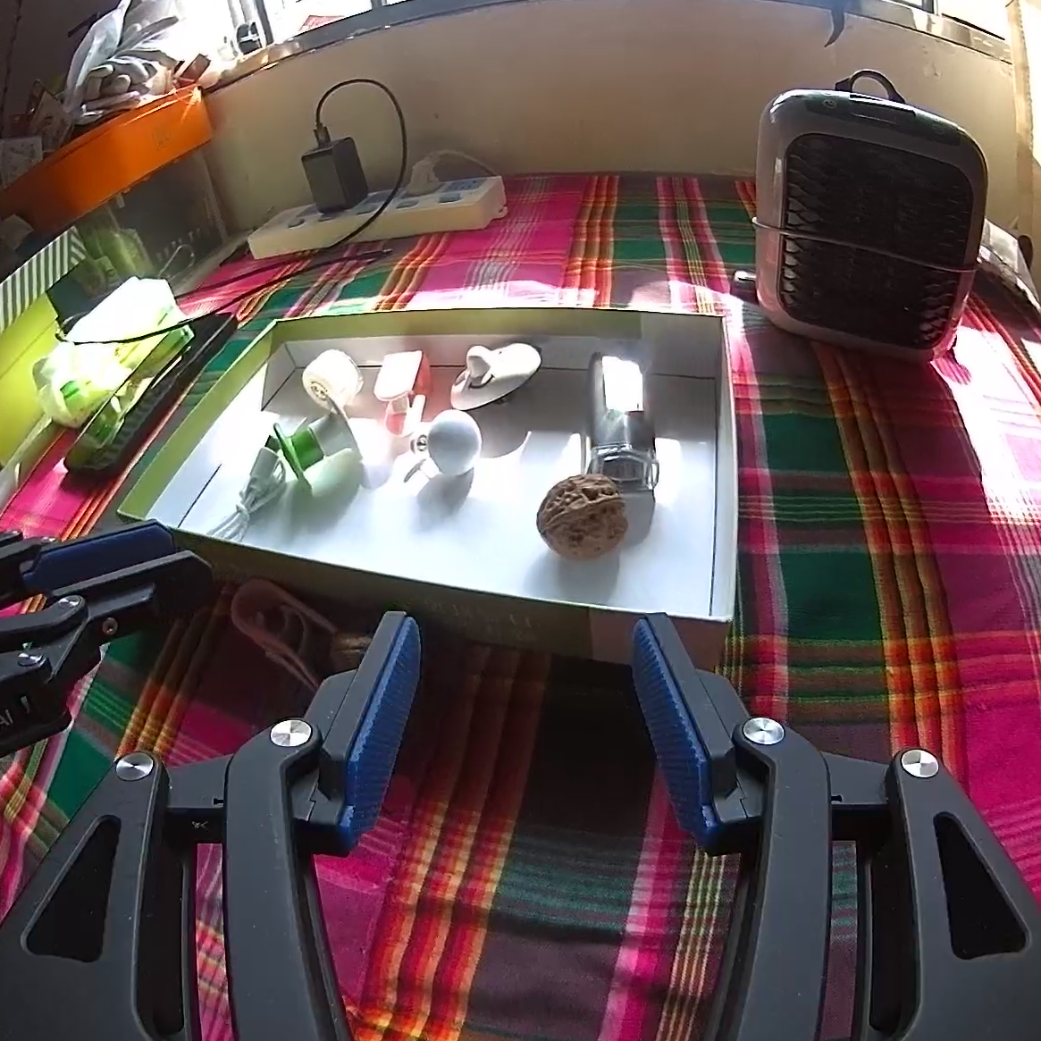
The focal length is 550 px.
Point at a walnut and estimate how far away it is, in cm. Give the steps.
Location: (581, 519)
Endpoints: (542, 537), (621, 498)
Apparent size = sqrt((621 - 542)^2 + (537 - 498)^2) = 88 px
True size ≈ 2.9 cm
Distance from the camera = focal length * true size / apparent size = 550 * 2.9 / 88 = 18.1 cm
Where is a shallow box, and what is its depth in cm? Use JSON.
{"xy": [452, 551], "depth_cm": 20.3}
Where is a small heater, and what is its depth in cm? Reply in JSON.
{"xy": [869, 221], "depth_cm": 19.2}
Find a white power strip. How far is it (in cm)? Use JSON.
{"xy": [462, 205], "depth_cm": 40.4}
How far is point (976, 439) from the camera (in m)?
0.199
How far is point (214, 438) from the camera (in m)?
0.250
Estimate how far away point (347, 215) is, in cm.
44.0
